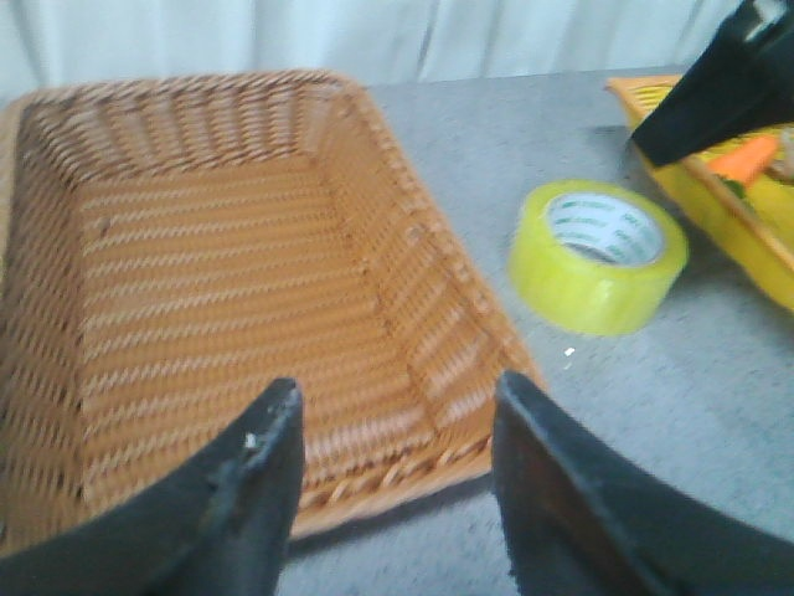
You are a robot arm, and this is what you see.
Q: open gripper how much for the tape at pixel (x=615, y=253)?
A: Around 0.101 m.
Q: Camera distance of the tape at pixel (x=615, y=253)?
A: Around 0.459 m.
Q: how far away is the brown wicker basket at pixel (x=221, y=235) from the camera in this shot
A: Around 0.405 m.
